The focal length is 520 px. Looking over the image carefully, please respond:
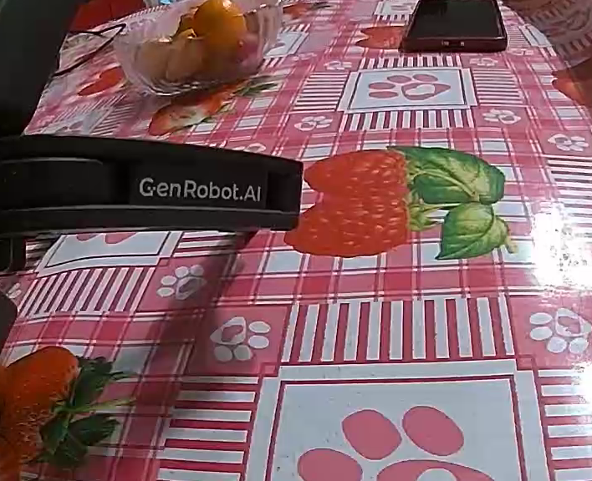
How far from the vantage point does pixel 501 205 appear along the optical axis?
0.604ft

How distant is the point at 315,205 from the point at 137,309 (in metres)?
0.08

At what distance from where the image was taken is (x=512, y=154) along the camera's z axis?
214mm

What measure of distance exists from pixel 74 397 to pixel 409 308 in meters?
0.11

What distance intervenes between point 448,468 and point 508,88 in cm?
24.0

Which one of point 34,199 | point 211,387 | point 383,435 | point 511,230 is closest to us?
point 34,199

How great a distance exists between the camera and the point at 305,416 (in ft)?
0.43

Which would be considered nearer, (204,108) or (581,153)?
(581,153)

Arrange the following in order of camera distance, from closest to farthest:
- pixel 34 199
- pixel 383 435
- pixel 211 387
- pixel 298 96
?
pixel 34 199 → pixel 383 435 → pixel 211 387 → pixel 298 96

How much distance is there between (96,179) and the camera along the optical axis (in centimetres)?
10.0

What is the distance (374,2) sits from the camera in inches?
20.06

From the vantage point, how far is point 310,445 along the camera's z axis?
0.12 meters

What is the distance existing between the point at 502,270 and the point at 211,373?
0.10 metres

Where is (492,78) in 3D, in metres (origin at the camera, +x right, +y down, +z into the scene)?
(0.113, -0.105, 0.293)

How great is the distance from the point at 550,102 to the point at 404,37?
141mm

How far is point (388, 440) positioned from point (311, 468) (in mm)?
21

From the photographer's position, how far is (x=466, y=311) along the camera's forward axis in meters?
0.15

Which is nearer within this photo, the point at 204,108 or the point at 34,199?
the point at 34,199

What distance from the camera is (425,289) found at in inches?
6.21

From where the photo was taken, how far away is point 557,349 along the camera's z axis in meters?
0.13

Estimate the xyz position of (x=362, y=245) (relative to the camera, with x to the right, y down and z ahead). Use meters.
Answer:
(0.023, 0.002, 0.182)

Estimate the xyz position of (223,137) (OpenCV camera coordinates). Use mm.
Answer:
(-41, -57, 278)
